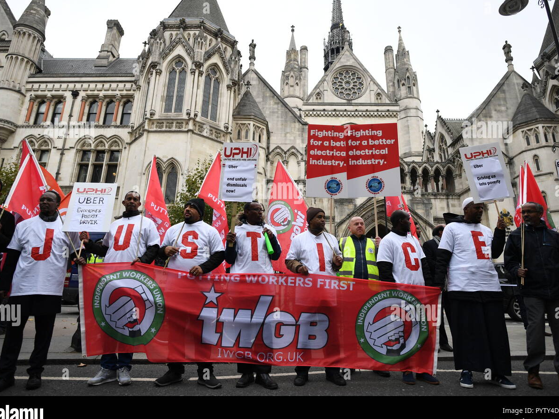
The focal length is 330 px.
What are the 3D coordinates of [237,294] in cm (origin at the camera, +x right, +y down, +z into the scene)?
(-53, 107, 411)

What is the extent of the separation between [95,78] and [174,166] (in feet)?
38.5

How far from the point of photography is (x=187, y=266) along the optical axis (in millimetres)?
4207

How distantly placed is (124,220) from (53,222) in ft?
2.72

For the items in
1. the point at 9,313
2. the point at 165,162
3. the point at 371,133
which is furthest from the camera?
the point at 165,162

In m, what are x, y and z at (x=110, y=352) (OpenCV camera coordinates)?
(-1.98, 1.67, 3.81)

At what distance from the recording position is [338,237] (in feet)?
61.9

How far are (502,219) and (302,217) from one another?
602 centimetres

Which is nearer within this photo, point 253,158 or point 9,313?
point 9,313

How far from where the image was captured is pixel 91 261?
390 inches

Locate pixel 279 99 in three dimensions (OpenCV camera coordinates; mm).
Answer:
(36, -8761, 26203)

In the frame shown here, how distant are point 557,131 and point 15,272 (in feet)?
91.3

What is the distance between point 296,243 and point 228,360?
169 cm

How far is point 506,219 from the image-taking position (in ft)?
14.0

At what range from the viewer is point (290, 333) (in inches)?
159

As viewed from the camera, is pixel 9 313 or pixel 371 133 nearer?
pixel 9 313

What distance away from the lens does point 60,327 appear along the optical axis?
808cm

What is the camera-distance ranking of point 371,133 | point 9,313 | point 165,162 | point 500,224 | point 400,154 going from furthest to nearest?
1. point 400,154
2. point 165,162
3. point 371,133
4. point 500,224
5. point 9,313

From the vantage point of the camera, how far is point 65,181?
21590mm

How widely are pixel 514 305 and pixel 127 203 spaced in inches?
445

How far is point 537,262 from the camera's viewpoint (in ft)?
13.3

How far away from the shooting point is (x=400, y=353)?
403 centimetres

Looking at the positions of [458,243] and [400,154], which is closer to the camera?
[458,243]
